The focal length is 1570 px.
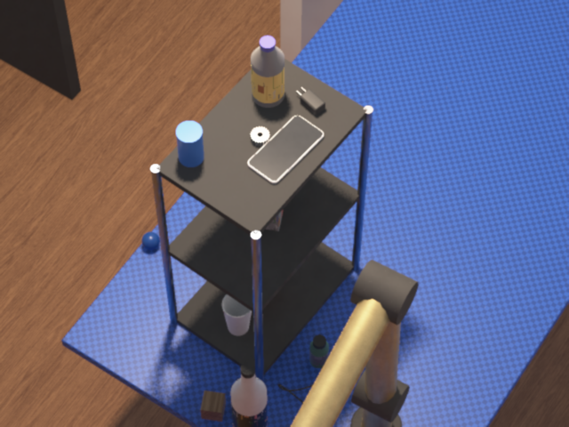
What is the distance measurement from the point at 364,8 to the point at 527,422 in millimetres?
1172

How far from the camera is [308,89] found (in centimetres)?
315.0

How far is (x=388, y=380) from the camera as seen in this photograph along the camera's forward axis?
3129 mm

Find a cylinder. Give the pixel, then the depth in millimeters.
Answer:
(189, 143), 2981 millimeters

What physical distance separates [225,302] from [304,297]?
8.25 inches

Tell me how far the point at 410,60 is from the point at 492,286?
672 millimetres

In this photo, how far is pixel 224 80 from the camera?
473.6cm

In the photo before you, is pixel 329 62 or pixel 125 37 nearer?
pixel 329 62

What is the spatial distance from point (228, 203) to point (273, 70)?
0.886ft

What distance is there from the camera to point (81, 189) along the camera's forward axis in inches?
178.40

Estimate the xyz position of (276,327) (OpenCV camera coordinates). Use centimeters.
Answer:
(-1.9, 26.0, 356.3)

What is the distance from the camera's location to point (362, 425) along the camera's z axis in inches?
133.92

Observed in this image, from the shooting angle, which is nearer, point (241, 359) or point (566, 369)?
point (241, 359)

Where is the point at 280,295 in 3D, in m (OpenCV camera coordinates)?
(-0.009, 0.189, 3.607)

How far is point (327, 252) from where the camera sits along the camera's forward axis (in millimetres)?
3668

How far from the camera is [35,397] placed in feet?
13.734

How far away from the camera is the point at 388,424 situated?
335.6 centimetres

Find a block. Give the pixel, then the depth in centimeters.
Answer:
(212, 406), 342.8 centimeters
